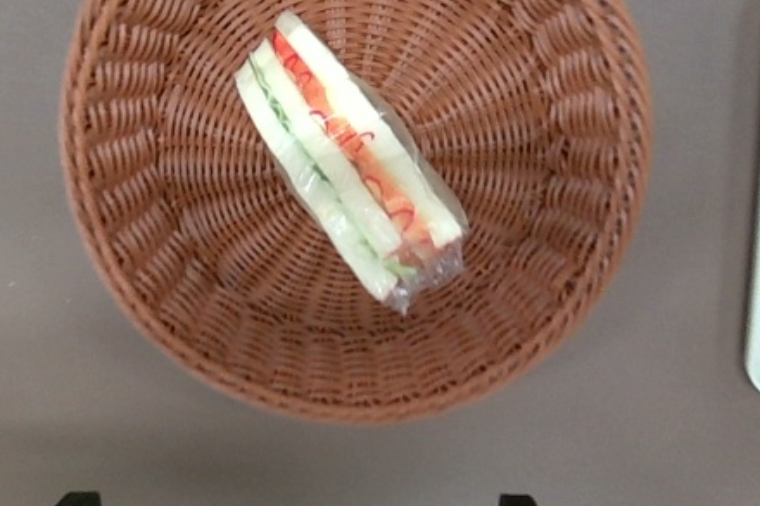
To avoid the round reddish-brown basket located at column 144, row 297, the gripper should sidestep right.
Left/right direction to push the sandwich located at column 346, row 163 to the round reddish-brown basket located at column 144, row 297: left.
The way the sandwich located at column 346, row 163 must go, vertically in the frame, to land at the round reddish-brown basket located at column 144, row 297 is down.
